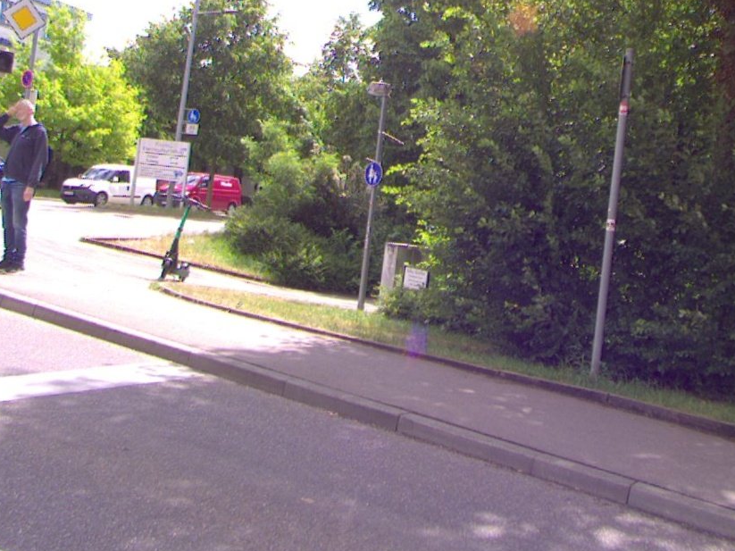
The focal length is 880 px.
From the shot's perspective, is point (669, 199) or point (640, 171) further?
point (640, 171)

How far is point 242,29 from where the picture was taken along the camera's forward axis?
1109 inches

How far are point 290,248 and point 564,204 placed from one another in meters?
12.2

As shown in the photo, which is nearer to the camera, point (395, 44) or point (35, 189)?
point (35, 189)

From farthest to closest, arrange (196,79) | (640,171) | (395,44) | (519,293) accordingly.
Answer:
(196,79)
(395,44)
(519,293)
(640,171)

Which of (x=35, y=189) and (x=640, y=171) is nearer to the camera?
(x=640, y=171)

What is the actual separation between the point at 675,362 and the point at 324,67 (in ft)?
97.8

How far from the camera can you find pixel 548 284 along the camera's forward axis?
9.27 meters

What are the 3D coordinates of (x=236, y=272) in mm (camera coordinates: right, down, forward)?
(-2830, -80, 19680)

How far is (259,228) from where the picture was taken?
69.1 feet

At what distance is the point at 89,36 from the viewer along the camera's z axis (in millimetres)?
48333

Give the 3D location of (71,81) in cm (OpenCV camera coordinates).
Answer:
(-1552, -991, 4719)

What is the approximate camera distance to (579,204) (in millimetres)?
8662

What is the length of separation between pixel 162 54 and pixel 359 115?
6479 millimetres

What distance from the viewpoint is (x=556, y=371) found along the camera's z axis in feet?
26.7

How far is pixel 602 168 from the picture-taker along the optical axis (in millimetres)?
8976

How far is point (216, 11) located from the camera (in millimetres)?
27517

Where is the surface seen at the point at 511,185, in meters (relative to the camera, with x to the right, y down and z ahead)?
(1.55, -0.93, 9.28)

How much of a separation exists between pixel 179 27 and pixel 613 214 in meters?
22.3

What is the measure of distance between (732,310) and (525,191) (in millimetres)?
2351

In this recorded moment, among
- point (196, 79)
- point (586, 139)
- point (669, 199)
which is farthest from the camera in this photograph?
point (196, 79)

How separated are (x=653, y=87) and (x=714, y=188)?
1.34 m

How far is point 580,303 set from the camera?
9.12 m
